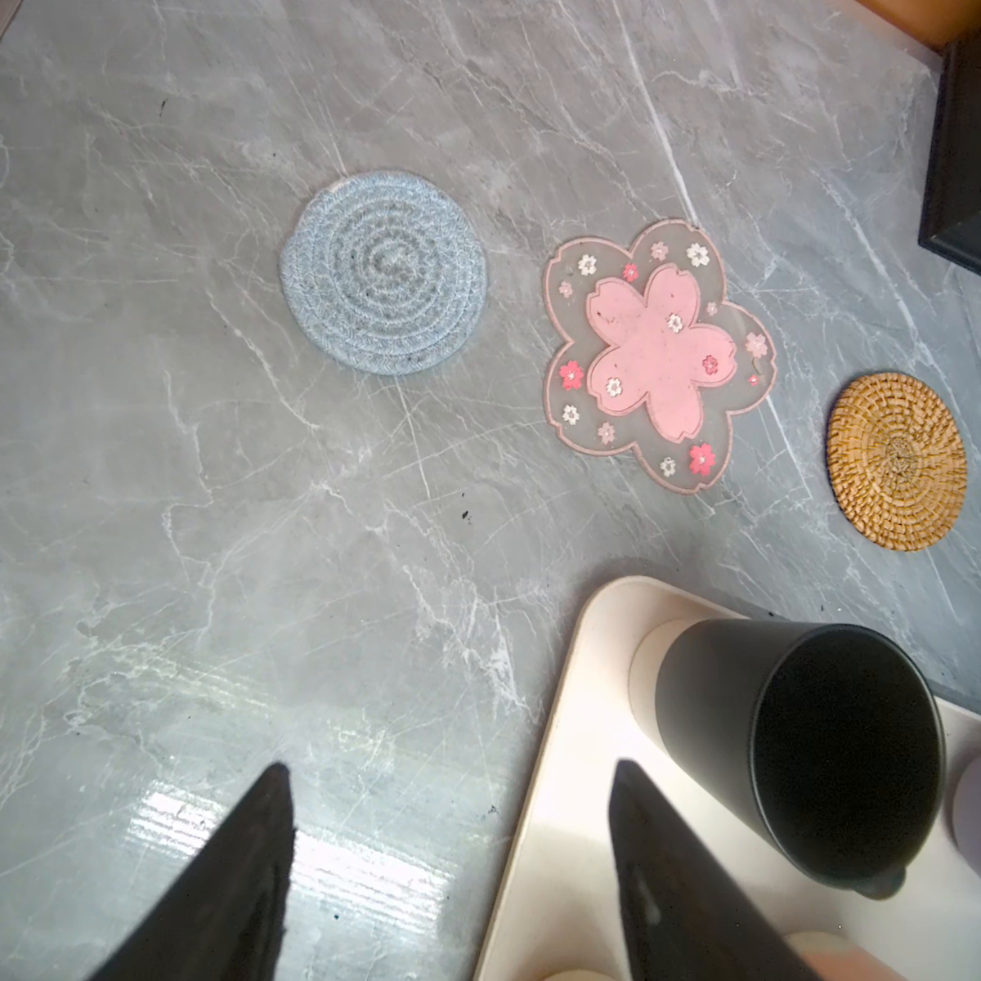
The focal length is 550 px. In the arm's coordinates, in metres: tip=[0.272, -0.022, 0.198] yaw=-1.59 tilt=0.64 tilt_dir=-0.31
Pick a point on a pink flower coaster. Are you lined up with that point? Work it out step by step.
Pink flower coaster: pixel (665, 362)
Spot straight below the gripper: (367, 645)
Offset right in the image ≈ 0.171 m
Offset up in the image ≈ 0.147 m
Image right, in the arm's axes = (cos(yaw), sin(yaw)) = (cos(-1.59), sin(-1.59)) = (-0.019, -1.000)
Image up, in the arm's axes = (-sin(yaw), cos(yaw)) = (1.000, -0.019)
Move = offset right * image right + offset up * image up = 0.171 * (-0.019, -1.000) + 0.147 * (1.000, -0.019) = (0.144, -0.174) m
Goal = tip + move = (0.272, -0.022) + (0.144, -0.174) = (0.416, -0.196) m
Length of the move = sqrt(0.144^2 + (-0.174)^2) = 0.226 m
Lined up (within 0.02 m)? 0.226 >= 0.02, so no
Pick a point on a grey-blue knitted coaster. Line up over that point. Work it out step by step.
Grey-blue knitted coaster: pixel (382, 253)
Spot straight below the gripper: (367, 645)
Offset right in the image ≈ 0.004 m
Offset up in the image ≈ 0.190 m
Image right, in the arm's axes = (cos(yaw), sin(yaw)) = (cos(-1.59), sin(-1.59)) = (-0.019, -1.000)
Image up, in the arm's axes = (-sin(yaw), cos(yaw)) = (1.000, -0.019)
Move = offset right * image right + offset up * image up = 0.004 * (-0.019, -1.000) + 0.190 * (1.000, -0.019) = (0.190, -0.008) m
Goal = tip + move = (0.272, -0.022) + (0.190, -0.008) = (0.462, -0.030) m
Length of the move = sqrt(0.190^2 + (-0.008)^2) = 0.190 m
Lined up to begin with (within 0.02 m)? 0.190 >= 0.02, so no
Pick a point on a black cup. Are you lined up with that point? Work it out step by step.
Black cup: pixel (796, 717)
Spot straight below the gripper: (367, 645)
Offset right in the image ≈ 0.210 m
Offset up in the image ≈ -0.034 m
Image right, in the arm's axes = (cos(yaw), sin(yaw)) = (cos(-1.59), sin(-1.59)) = (-0.019, -1.000)
Image up, in the arm's axes = (-sin(yaw), cos(yaw)) = (1.000, -0.019)
Move = offset right * image right + offset up * image up = 0.210 * (-0.019, -1.000) + (-0.034) * (1.000, -0.019) = (-0.038, -0.209) m
Goal = tip + move = (0.272, -0.022) + (-0.038, -0.209) = (0.234, -0.231) m
Length of the move = sqrt((-0.038)^2 + (-0.209)^2) = 0.212 m
Lined up (within 0.02 m)? 0.212 >= 0.02, so no
